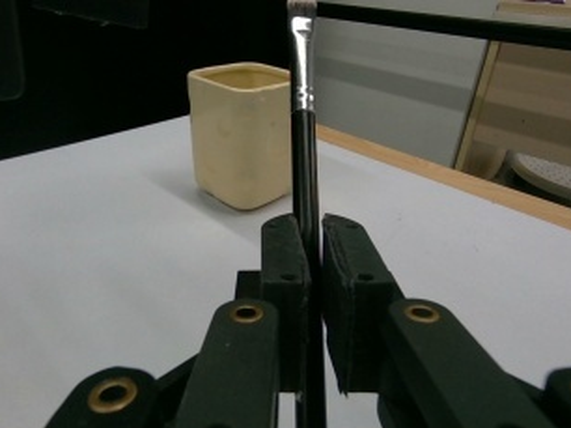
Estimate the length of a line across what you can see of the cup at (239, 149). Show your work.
Real size ≈ 13.6 cm
Edges: (238, 64), (241, 210)
Size in the image = √((241 − 238)² + (210 − 64)²) = 146 px
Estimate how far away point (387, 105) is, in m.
1.54
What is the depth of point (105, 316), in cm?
25.1
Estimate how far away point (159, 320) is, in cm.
25.0
